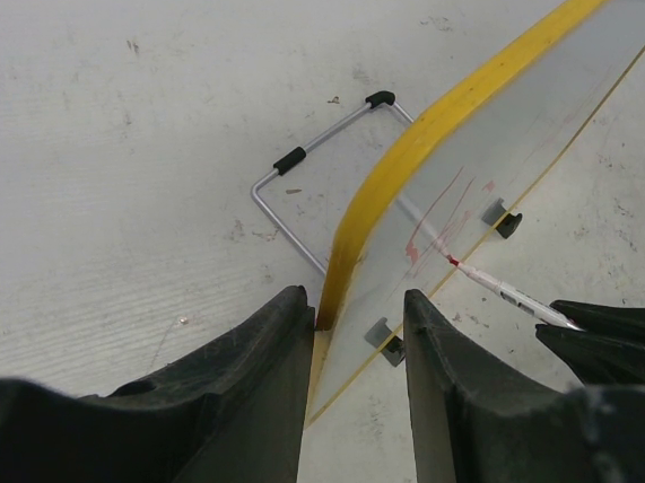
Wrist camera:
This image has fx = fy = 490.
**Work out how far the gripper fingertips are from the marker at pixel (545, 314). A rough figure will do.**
approx. 20 centimetres

